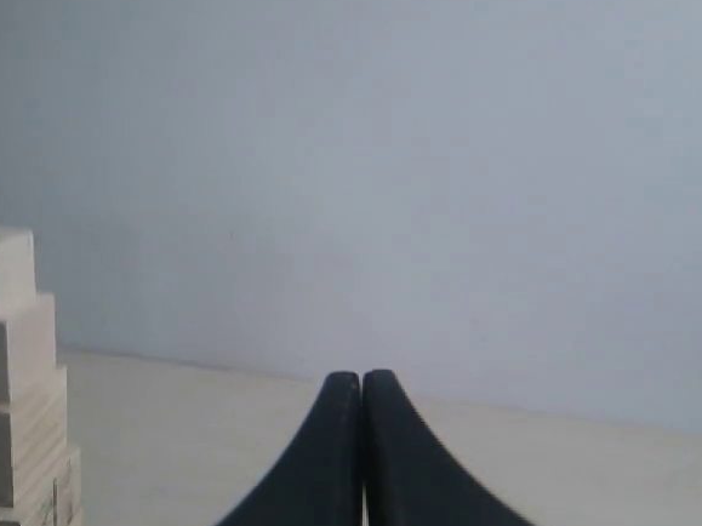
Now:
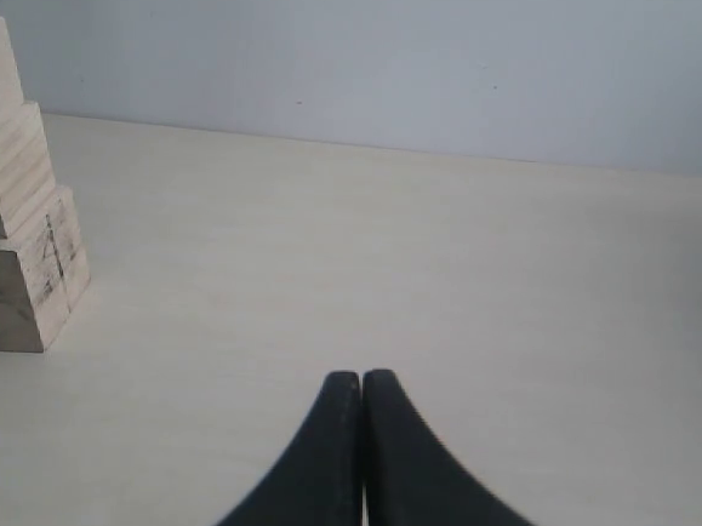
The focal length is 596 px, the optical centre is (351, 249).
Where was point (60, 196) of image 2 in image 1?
[68, 457]
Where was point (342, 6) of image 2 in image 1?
[348, 265]
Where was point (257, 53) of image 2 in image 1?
[268, 302]
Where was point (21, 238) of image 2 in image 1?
[26, 506]
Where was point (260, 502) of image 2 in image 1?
on the gripper
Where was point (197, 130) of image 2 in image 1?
[204, 370]
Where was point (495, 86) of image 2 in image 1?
[489, 338]
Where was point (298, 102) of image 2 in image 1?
[304, 346]
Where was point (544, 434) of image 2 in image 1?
out of view
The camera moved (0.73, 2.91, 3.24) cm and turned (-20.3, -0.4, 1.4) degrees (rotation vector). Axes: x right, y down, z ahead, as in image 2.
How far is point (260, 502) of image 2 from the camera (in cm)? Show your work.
Match in image 1: it moves with the camera, so can't triangulate
Depth by eye ≈ 7.4 cm
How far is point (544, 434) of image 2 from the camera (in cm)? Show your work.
Match in image 1: out of view, so can't triangulate
Depth by eye ≈ 35.4 cm
